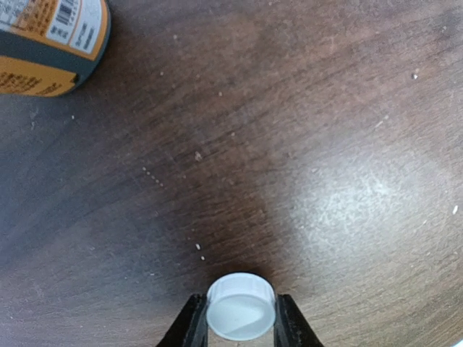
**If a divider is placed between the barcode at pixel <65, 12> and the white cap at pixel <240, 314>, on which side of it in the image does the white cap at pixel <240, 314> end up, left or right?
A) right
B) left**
A)

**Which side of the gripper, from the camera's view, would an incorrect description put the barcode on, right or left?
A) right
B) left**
A)

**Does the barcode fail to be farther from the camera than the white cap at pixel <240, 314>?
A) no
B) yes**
B)

